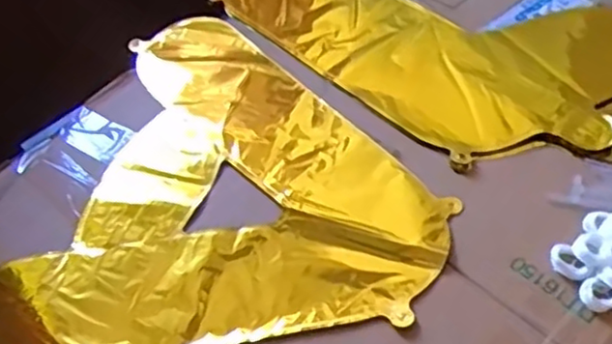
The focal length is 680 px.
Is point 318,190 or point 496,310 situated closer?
point 496,310

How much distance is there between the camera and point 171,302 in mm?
494

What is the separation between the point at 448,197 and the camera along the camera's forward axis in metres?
0.534

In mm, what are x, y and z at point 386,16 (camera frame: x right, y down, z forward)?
(80, -155, 695)

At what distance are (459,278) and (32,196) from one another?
1.197 ft

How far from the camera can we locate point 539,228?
0.508 meters

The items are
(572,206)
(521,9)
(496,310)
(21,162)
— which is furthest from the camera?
(521,9)

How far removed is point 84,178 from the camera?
0.606 metres

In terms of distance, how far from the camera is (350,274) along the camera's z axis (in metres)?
0.493

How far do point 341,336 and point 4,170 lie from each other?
341 millimetres

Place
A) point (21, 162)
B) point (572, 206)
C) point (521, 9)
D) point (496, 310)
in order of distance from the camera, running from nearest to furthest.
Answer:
point (496, 310), point (572, 206), point (21, 162), point (521, 9)

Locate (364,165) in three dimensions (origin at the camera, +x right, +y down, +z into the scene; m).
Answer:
(0.047, -0.005, 0.562)

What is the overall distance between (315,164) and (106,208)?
177mm

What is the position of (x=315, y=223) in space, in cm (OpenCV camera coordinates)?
(0.7, 4.0, 52.5)

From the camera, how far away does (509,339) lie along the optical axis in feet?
1.504

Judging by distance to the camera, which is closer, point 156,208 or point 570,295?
point 570,295

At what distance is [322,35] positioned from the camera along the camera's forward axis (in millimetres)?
685

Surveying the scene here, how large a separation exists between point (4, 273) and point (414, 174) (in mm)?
338

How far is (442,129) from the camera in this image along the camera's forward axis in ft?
1.892

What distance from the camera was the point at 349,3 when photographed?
2.355 feet

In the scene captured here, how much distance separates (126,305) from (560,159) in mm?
354

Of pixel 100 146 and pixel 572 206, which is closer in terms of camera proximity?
pixel 572 206

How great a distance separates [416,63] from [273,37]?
0.153 meters
